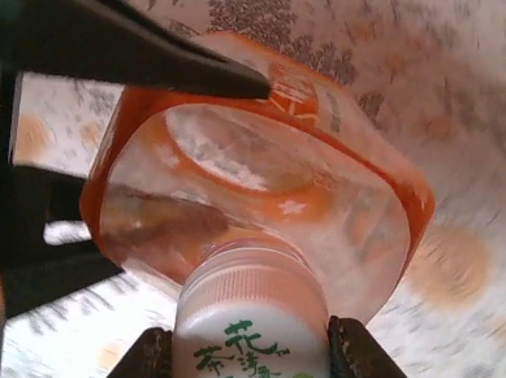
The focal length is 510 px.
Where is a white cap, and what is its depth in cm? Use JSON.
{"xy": [251, 369], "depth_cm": 7.2}
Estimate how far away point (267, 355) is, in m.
0.076
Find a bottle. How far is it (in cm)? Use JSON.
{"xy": [271, 213], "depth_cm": 13.8}
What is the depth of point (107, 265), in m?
0.151
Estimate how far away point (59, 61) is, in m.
0.110
